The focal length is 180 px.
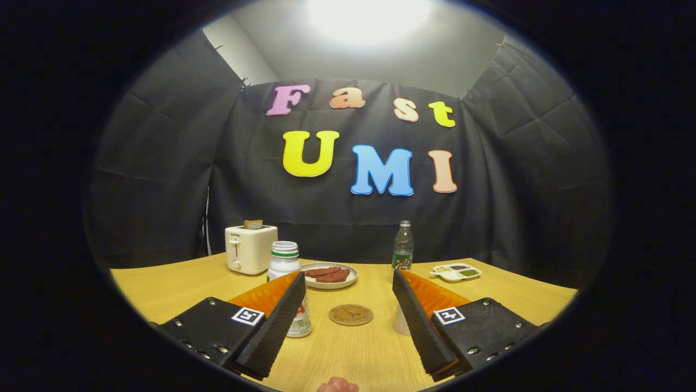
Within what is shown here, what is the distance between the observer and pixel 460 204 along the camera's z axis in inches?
35.93

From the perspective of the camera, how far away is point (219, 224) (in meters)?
0.823

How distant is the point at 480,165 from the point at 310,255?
117.4cm

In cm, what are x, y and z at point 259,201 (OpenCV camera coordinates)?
(-50.0, -1.1, 86.8)

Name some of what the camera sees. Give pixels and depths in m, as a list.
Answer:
- bottle (285, 264): 0.211 m

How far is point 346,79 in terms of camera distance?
101.1cm

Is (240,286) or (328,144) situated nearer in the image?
(240,286)

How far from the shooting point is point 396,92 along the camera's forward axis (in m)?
1.000

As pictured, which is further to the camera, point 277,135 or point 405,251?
point 277,135

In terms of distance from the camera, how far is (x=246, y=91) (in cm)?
88.6

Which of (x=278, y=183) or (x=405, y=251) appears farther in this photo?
(x=278, y=183)

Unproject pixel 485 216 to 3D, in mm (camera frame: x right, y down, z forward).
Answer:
(783, 91, 838)

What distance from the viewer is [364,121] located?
0.966 meters

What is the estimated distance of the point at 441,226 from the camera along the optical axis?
0.902 m

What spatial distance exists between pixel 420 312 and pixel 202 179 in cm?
118.8

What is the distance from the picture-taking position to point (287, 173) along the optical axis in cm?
90.5

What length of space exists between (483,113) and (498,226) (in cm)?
86.7

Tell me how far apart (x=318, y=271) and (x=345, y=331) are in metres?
0.316
